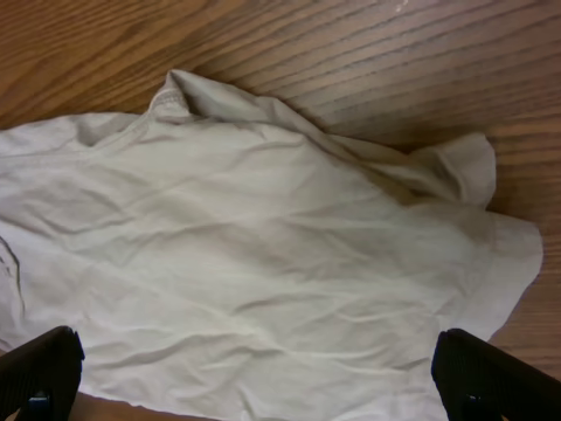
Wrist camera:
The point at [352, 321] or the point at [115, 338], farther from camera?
point at [115, 338]
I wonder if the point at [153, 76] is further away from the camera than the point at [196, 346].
no
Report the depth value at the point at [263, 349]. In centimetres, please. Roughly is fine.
33
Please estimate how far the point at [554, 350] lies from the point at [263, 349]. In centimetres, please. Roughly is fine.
21
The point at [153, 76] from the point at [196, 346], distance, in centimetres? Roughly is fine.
23
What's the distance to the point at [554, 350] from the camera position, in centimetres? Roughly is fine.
28
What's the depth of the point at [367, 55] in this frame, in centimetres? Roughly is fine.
25
